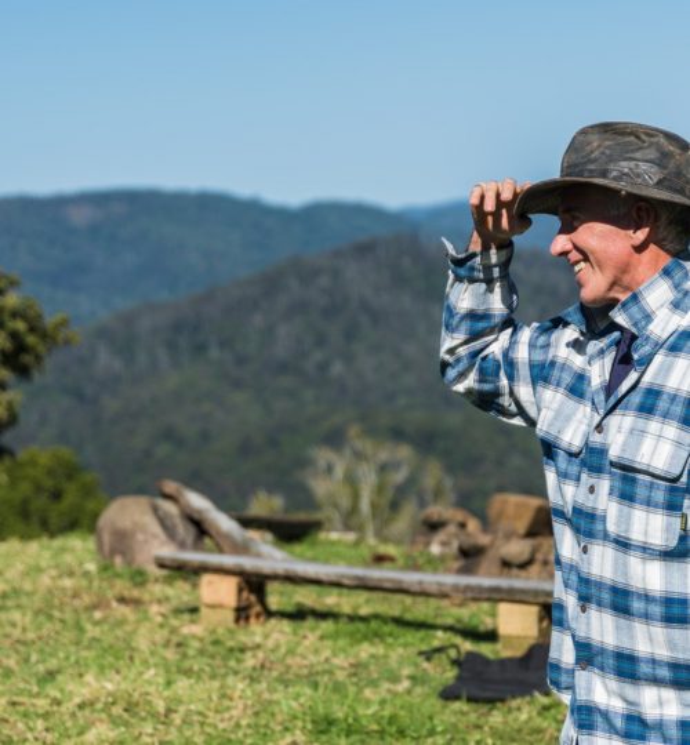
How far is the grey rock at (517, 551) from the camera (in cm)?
1138.3
